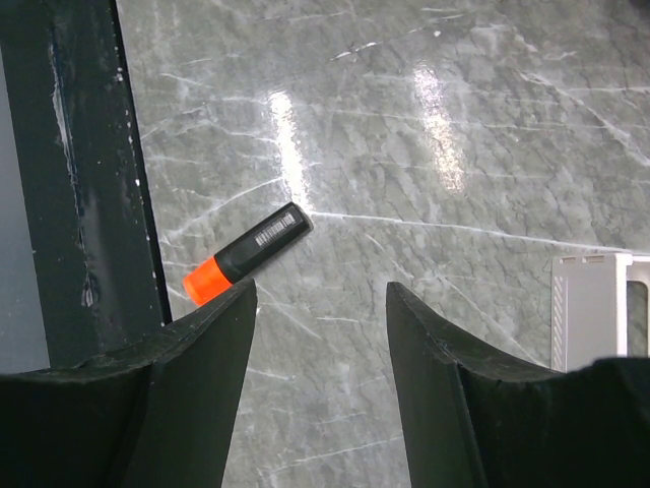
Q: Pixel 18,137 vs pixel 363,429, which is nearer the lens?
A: Pixel 363,429.
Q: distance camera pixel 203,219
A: Approx. 12.6 in.
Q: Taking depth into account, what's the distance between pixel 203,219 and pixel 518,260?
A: Approx. 9.3 in.
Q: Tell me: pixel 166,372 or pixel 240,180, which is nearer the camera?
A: Pixel 166,372.
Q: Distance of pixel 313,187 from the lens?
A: Approx. 11.9 in.
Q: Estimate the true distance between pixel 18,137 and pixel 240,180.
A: Approx. 8.8 in.
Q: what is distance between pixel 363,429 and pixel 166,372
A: Approx. 9.6 in.
